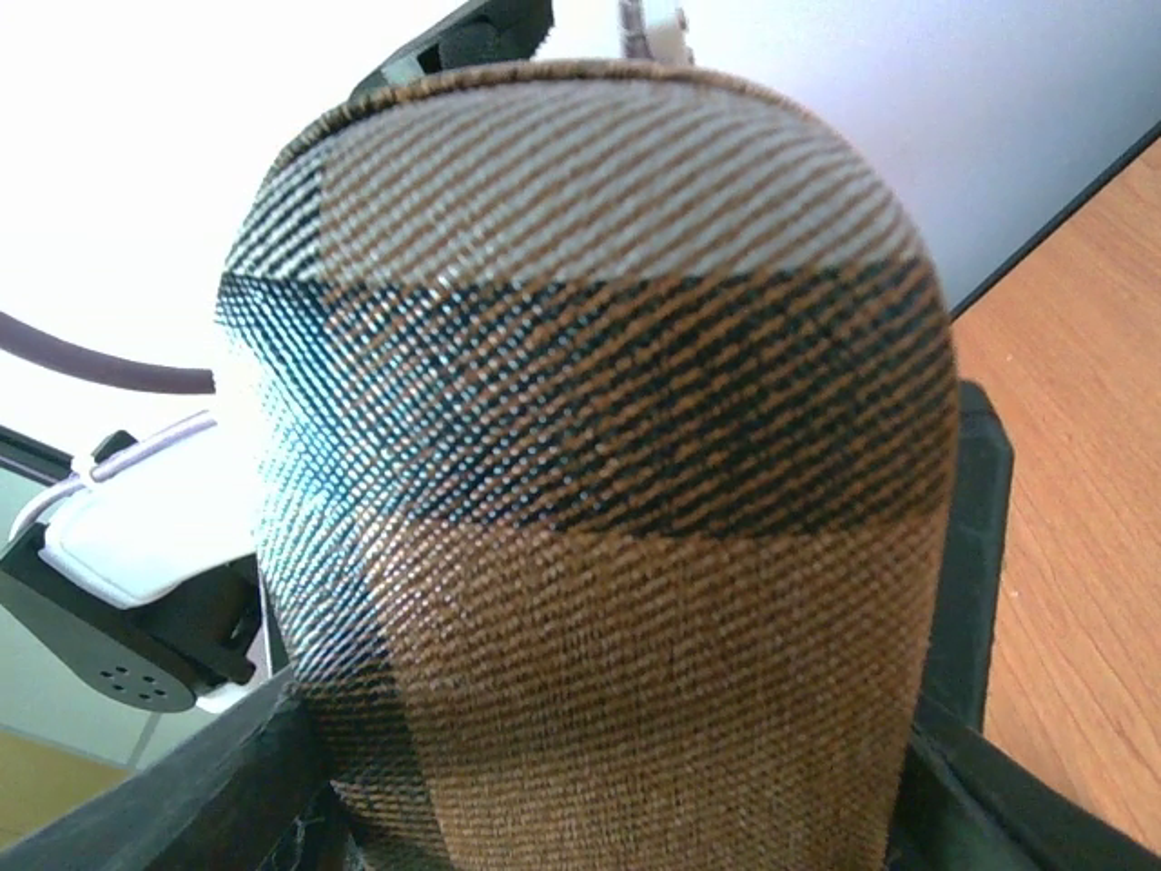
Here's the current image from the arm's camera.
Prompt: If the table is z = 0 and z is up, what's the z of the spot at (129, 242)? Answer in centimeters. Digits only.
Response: 55.1

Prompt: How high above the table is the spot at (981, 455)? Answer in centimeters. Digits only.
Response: 24.9

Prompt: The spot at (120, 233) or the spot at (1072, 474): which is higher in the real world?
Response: spot at (120, 233)

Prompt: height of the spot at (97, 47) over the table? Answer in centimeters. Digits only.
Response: 59.4

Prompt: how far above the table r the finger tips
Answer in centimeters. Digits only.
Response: 28.7

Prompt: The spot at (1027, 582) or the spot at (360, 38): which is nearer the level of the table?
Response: spot at (1027, 582)

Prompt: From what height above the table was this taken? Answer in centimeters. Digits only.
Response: 32.9

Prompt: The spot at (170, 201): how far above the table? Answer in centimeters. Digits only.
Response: 53.0

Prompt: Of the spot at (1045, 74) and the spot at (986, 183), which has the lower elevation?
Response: spot at (986, 183)

